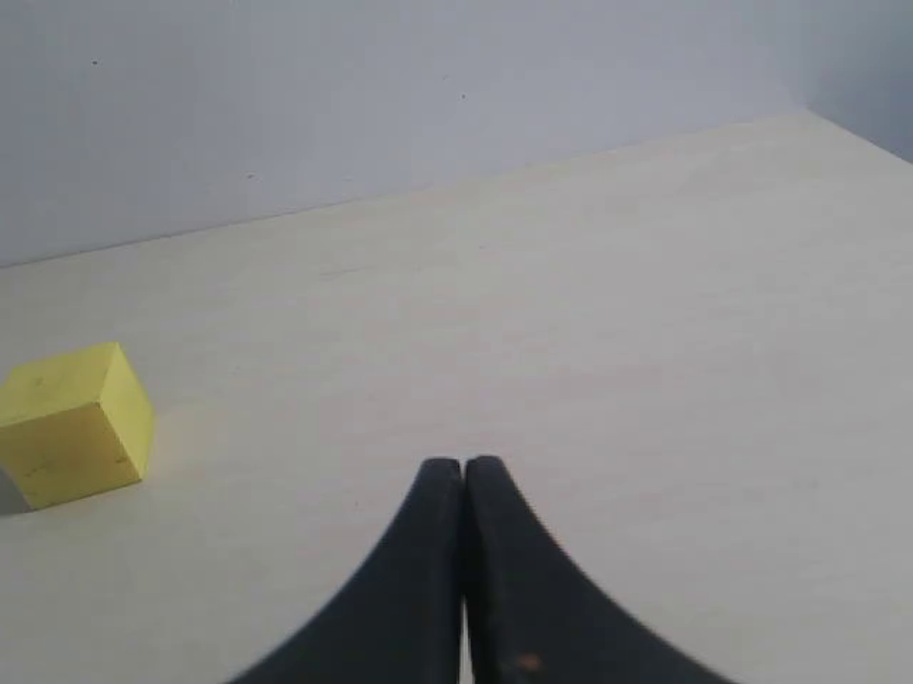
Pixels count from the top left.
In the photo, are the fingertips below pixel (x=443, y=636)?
No.
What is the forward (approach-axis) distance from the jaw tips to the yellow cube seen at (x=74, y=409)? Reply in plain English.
The fingertips would draw even with the yellow cube seen at (x=74, y=409) after a forward move of 22.9 centimeters.
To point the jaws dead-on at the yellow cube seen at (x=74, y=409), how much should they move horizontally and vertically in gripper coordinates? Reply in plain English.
Aligning the claw with the yellow cube seen at (x=74, y=409) in the tool frame takes 19.5 centimeters left and 10.1 centimeters down.
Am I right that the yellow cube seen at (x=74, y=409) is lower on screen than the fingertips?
No.
